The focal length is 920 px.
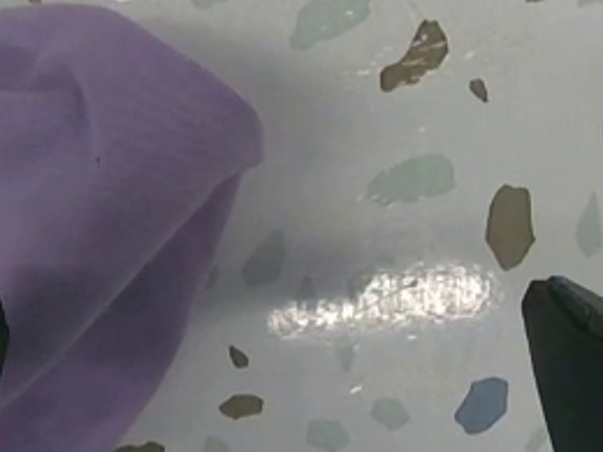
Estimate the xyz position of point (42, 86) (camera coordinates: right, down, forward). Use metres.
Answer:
(-0.048, -0.026, 0.167)

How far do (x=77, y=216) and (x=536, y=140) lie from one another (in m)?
0.112

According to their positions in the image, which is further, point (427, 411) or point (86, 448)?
point (427, 411)

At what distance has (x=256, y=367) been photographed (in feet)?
0.722

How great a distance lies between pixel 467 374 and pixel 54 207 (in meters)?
0.114

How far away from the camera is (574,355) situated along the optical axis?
132 millimetres

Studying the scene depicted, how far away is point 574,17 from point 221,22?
0.083 meters

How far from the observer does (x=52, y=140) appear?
16.3cm

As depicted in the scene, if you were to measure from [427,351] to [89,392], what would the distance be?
0.268 ft

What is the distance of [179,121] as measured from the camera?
0.163 meters

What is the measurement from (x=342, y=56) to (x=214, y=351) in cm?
7.5

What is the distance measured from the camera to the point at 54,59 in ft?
0.554

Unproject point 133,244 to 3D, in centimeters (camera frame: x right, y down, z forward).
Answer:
(-3.2, 0.3, 17.3)

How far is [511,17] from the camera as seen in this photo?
213 mm

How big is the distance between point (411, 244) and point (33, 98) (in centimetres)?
9.8

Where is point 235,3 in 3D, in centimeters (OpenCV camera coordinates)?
(-1.5, -5.0, 20.3)

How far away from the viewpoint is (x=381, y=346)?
0.735 ft

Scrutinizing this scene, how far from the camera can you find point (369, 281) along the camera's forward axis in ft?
0.723

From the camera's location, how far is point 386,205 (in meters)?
0.217
